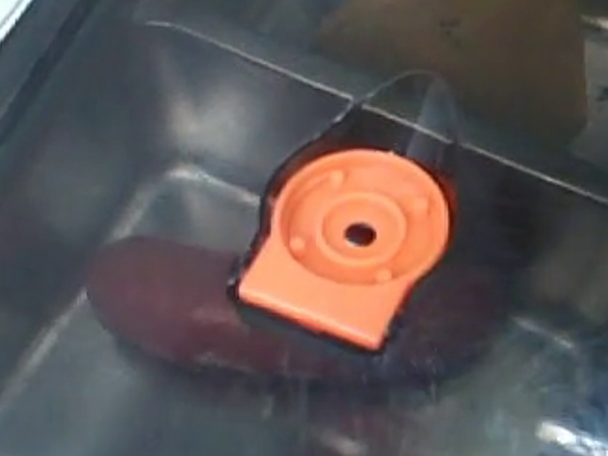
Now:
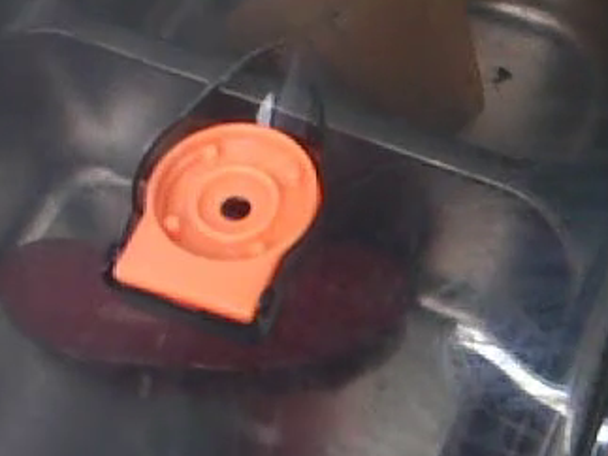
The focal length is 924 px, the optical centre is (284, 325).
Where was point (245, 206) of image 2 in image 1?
[370, 232]
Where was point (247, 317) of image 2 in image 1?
[373, 344]
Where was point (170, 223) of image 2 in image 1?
[295, 243]
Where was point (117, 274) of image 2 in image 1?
[242, 290]
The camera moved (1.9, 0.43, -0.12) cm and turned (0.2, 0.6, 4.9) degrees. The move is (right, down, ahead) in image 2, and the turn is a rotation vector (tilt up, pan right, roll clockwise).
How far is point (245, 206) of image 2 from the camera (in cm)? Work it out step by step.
Match in image 1: (370, 232)
Lens distortion: small
Corrected for the turn = (370, 232) rotated by (-0.2, -0.6, -4.9) degrees = (352, 229)
Parallax in x = 352 - 245 = 107 px
Pixels from centre = 352 - 284 = 68 px
Depth = (focal length * move right - pixels from centre * move ahead) / parallax = (924 * 1.9 - 68 * (-0.12)) / 107 = (1755.6 - (-8.16)) / 107 = 1763.76 / 107 = 16.5 cm
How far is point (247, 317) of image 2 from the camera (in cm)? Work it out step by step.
Match in image 1: (373, 344)
Lens distortion: small
Corrected for the turn = (373, 344) rotated by (-0.2, -0.6, -4.9) degrees = (365, 340)
Parallax in x = 365 - 247 = 118 px
Pixels from centre = 365 - 284 = 81 px
Depth = (focal length * move right - pixels from centre * move ahead) / parallax = (924 * 1.9 - 81 * (-0.12)) / 118 = (1755.6 - (-9.72)) / 118 = 1765.32 / 118 = 15.0 cm
